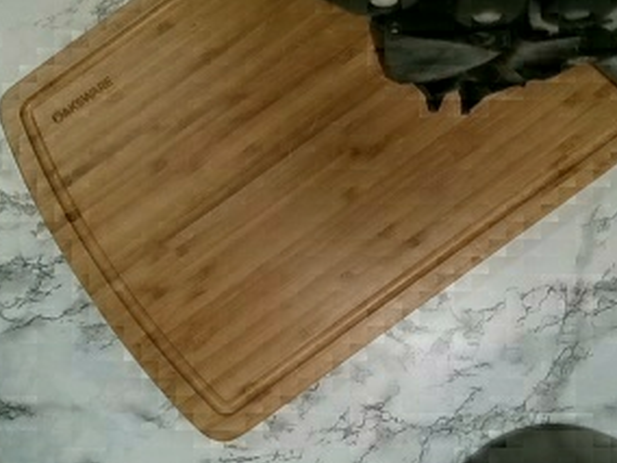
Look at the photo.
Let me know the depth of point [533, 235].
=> 454 mm
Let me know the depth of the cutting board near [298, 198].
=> 451 mm
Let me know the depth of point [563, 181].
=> 437 mm
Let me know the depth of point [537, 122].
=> 442 mm
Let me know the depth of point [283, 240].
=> 450 mm
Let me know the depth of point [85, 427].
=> 468 mm
